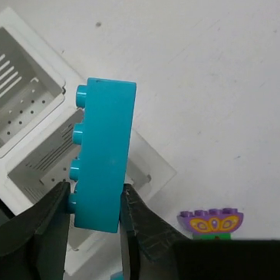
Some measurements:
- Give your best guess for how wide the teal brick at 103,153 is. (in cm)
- 2.1 centimetres
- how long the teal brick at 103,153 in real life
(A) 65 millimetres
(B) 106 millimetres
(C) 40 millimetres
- A
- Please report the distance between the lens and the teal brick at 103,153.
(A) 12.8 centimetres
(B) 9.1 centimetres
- A
